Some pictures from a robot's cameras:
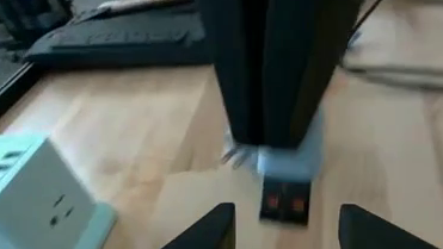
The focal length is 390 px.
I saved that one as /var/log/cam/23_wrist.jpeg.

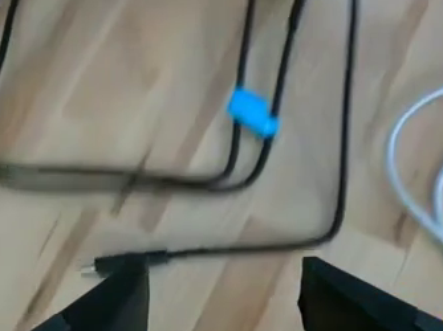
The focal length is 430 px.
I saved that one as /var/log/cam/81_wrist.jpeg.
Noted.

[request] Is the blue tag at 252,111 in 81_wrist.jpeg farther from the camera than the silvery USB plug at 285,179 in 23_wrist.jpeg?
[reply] yes
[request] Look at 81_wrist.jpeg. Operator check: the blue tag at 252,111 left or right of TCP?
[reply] right
